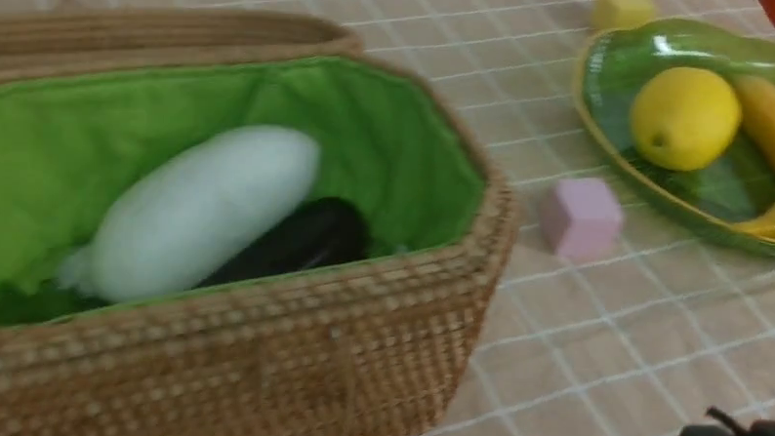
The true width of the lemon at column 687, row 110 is 74 mm.
